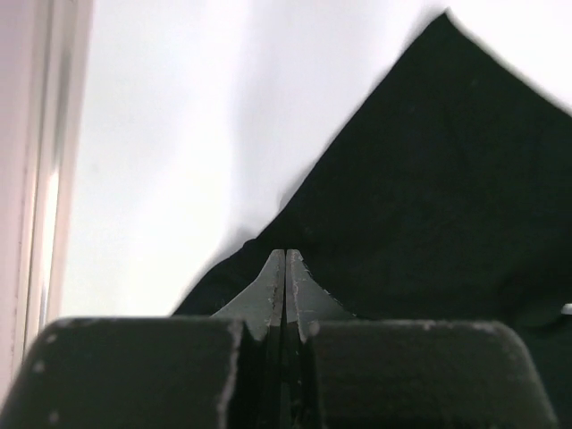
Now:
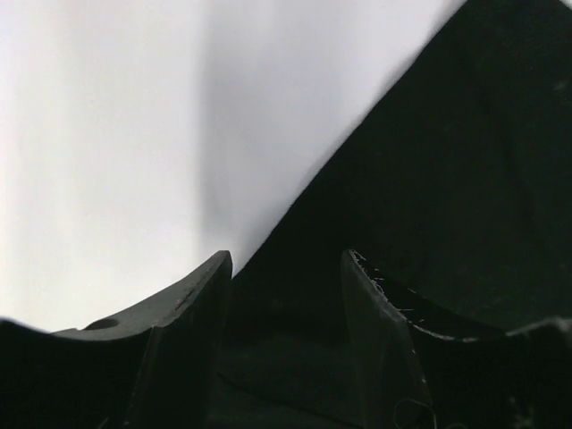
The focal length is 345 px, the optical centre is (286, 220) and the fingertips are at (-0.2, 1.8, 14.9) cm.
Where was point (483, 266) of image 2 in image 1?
[438, 196]
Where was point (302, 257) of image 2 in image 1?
[323, 196]
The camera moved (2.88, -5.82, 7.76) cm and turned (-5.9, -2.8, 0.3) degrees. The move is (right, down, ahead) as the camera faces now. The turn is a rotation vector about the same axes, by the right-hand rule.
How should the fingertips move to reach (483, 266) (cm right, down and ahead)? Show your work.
Match in image 1: (438, 196)
Lens distortion: small
Corrected for the turn = (438, 196) rotated by (5.9, 2.8, -0.3) degrees = (461, 158)
Shift in y = 158 − 266 = -108 px
Pixels from centre = 158 − 220 = -62 px
Depth = (focal length × move down − pixels from centre × move ahead) ÷ shift = (345 × (-5.82) − (-62) × 7.76) ÷ (-108) = (-2007.9 − (-481.12)) ÷ (-108) = -1526.78 ÷ (-108) = 14.1 cm
Right of the camera = (x − centre x) × depth ÷ focal length = (483 − 286) × 14.1 ÷ 345 = 8.1 cm
Down from the camera = (y − centre y) × depth ÷ focal length = (266 − 220) × 14.1 ÷ 345 = 1.9 cm
Offset = (right, down, depth) − fingertips = (8.1, 1.9, 14.1) − (-0.2, 1.8, 14.9) = (8.3, 0.1, -0.8) cm
Is that point where the fingertips would close? no
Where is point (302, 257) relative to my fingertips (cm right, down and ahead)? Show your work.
Match in image 1: (323, 196)
Lens distortion: small
Corrected for the turn = (323, 196) rotated by (5.9, 2.8, -0.3) degrees = (341, 159)
Shift in y = 159 − 257 = -98 px
Pixels from centre = 159 − 220 = -61 px
Depth = (focal length × move down − pixels from centre × move ahead) ÷ shift = (345 × (-5.82) − (-61) × 7.76) ÷ (-98) = (-2007.9 − (-473.36)) ÷ (-98) = -1534.54 ÷ (-98) = 15.7 cm
Right of the camera = (x − centre x) × depth ÷ focal length = (302 − 286) × 15.7 ÷ 345 = 0.7 cm
Down from the camera = (y − centre y) × depth ÷ focal length = (257 − 220) × 15.7 ÷ 345 = 1.7 cm
Offset = (right, down, depth) − fingertips = (0.7, 1.7, 15.7) − (-0.2, 1.8, 14.9) = (0.9, -0.1, 0.8) cm
Is that point where the fingertips would close? maybe
